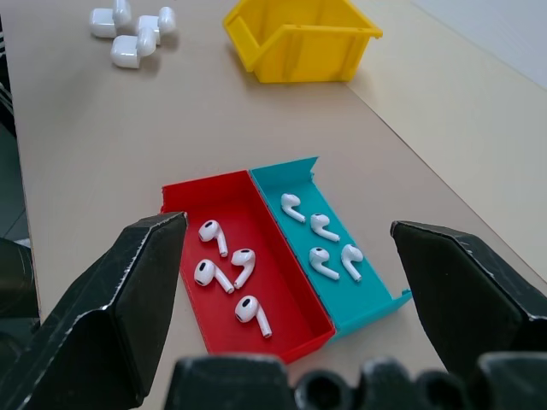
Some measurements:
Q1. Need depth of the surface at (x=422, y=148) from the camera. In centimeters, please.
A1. 40.8 centimeters

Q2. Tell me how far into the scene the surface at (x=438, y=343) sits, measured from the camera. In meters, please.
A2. 0.078 meters

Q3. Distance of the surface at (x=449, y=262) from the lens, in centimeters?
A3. 7.4 centimeters

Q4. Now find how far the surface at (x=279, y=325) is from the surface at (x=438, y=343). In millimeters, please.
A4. 169 millimeters

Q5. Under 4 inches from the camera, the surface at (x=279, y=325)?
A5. No

